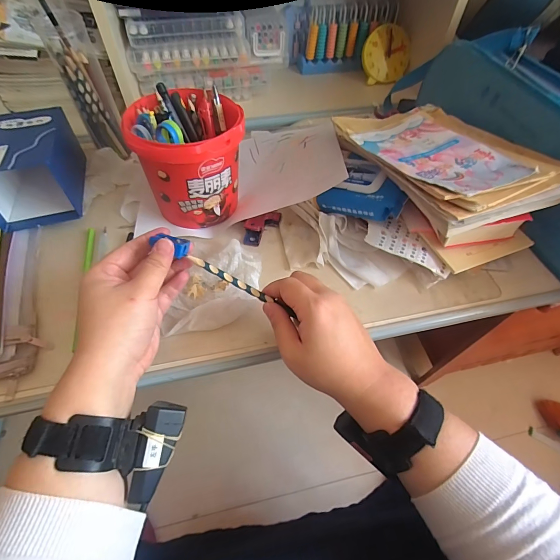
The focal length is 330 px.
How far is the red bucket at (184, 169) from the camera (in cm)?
41.4
